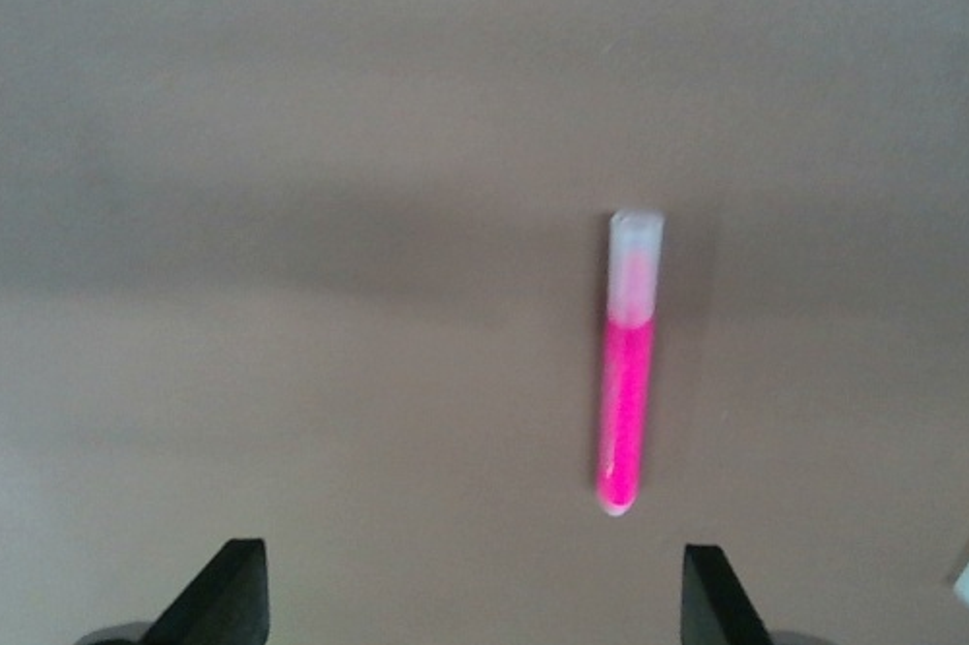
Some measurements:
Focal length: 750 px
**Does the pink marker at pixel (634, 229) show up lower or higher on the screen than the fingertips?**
higher

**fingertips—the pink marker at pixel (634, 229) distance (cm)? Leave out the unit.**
11.8

